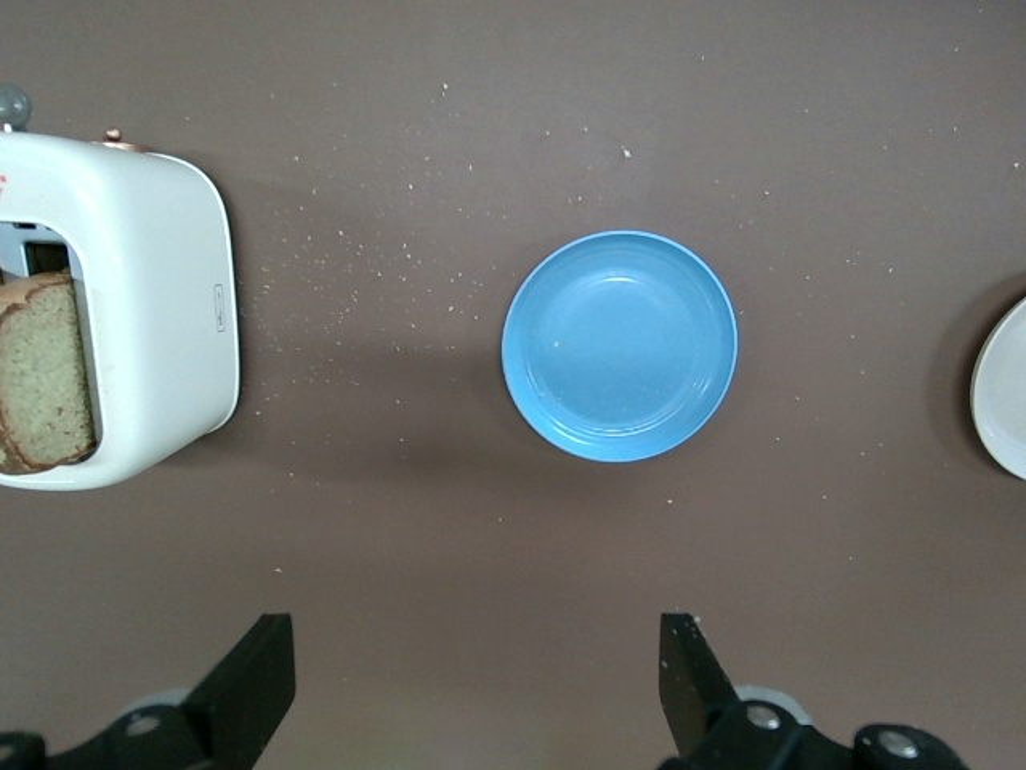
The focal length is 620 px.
Looking at the bread slice, would the blue plate at (621, 328) have to come closer to the camera or go farther from it to end up there?

closer

Given that the blue plate at (621, 328) won't move, must the toaster go left or right to reach it?

right

Which is it in the photo: is the bread slice to the left or to the right of the blue plate at (621, 328)?

left

Which vertical direction in the frame gets the bread slice over to the toaster?

up

Can you confirm whether the blue plate at (621, 328) is narrower than 140 millimeters?

no

